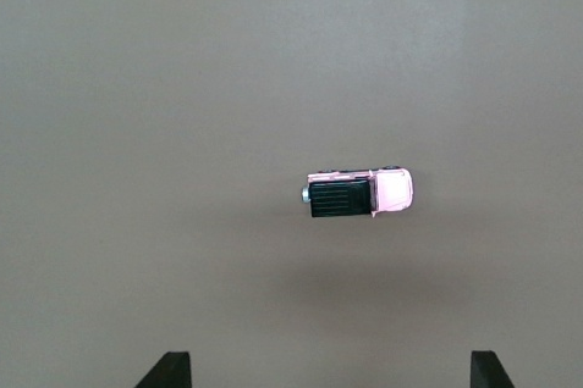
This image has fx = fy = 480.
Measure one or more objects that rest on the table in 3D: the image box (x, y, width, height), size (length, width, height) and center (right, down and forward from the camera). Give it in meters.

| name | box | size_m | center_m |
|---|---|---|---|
| pink toy car | [302, 166, 111, 51] | [0.125, 0.052, 0.045] | [0.081, -0.004, 0.564] |

